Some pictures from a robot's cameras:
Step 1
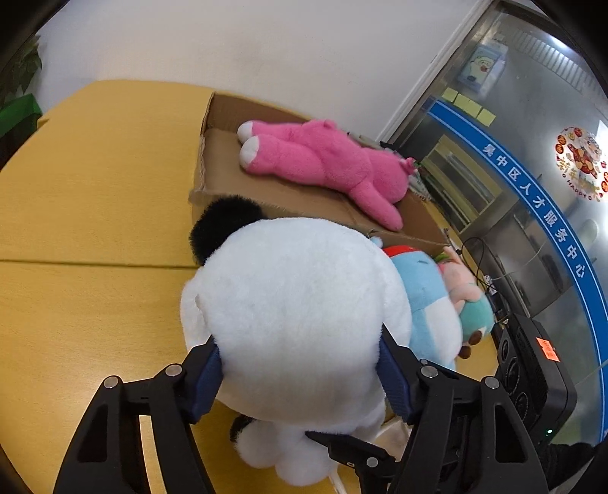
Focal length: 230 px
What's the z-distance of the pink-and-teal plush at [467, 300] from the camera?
approx. 0.291 m
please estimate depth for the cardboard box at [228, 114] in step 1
approx. 0.356 m
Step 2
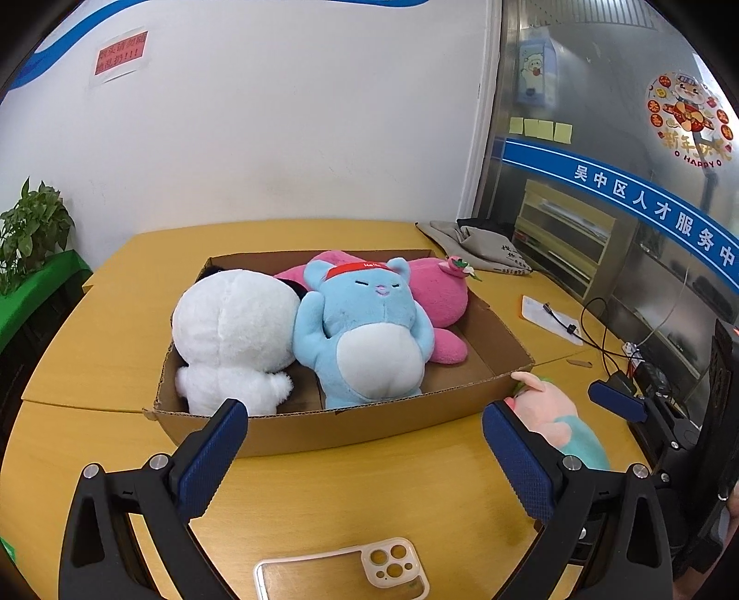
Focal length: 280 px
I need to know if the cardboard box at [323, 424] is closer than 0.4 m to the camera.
yep
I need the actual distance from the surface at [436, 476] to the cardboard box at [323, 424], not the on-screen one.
approx. 0.133 m
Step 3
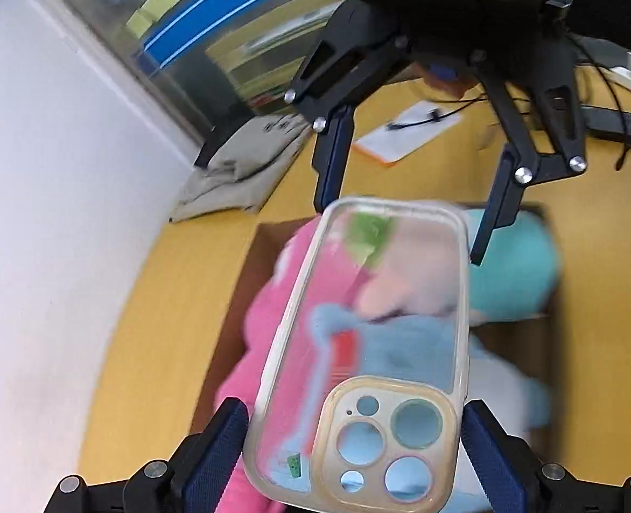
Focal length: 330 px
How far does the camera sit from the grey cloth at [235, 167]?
approx. 0.632 m
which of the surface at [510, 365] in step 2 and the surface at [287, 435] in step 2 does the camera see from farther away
the surface at [510, 365] in step 2
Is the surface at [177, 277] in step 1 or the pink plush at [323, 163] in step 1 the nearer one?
the surface at [177, 277] in step 1
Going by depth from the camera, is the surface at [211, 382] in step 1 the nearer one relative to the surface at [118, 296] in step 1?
yep
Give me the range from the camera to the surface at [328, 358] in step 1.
approx. 0.093 m
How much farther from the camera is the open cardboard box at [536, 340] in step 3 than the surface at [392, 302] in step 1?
0.133 m
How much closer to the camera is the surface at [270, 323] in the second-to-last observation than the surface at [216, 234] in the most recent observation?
0.368 m
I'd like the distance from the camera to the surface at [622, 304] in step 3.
approx. 0.215 m
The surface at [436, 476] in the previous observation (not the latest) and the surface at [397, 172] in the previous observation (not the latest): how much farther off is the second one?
approx. 0.602 m
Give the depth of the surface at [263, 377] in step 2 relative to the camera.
approx. 0.258 m
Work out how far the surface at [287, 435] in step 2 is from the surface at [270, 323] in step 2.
approx. 0.104 m
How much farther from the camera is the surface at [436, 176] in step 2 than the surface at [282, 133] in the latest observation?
0.221 m
